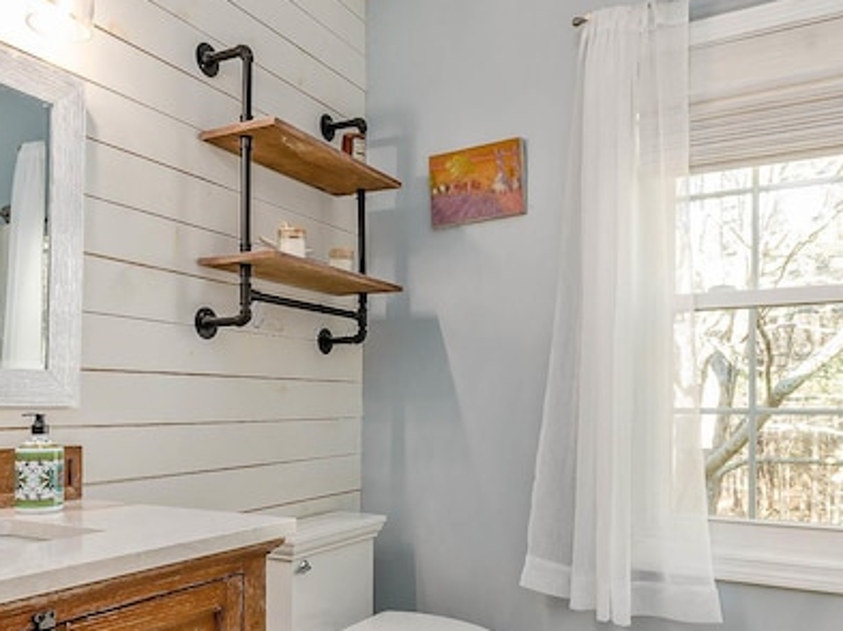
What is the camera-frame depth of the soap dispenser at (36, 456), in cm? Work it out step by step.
Opposite edges: (39, 414), (39, 510)
Real span across the view ≈ 17.8 cm
Span in pixels = 510 - 414 = 96 px
Focal length ≈ 770 px
Depth = focal length * real span / span in pixels = 770 * 17.8 / 96 = 142.8 cm
